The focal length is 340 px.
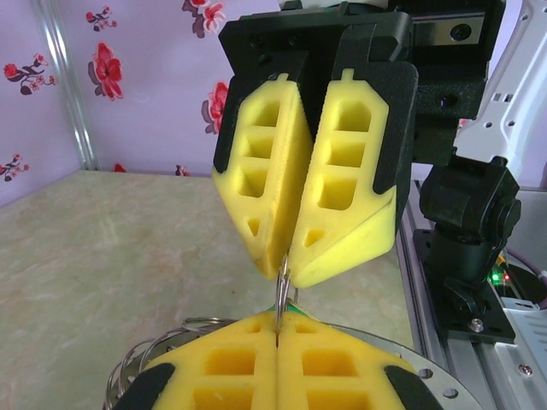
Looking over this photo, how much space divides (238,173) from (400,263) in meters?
0.39

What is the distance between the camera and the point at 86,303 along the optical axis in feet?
1.27

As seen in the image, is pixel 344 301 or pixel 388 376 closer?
pixel 388 376

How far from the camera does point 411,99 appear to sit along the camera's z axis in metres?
0.09

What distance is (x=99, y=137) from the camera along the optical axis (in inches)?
32.23

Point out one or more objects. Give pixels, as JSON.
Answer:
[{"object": "small wire ring", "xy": [282, 286]}]

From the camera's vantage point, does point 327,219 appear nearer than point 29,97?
Yes

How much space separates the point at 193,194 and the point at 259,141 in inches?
22.30

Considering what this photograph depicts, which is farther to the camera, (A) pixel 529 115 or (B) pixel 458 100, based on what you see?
(A) pixel 529 115

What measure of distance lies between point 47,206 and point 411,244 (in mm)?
642

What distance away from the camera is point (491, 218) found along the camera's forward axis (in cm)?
32.0

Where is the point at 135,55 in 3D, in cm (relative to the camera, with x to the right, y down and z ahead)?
(-29.5, -32.0, 71.1)

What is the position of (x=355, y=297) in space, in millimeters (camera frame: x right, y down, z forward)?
(94, 107, 385)

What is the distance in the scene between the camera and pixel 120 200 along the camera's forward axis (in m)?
0.64

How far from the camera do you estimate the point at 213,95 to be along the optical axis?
711 mm

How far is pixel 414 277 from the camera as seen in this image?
409 mm

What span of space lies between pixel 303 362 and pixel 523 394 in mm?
313

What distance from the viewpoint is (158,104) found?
0.75 m
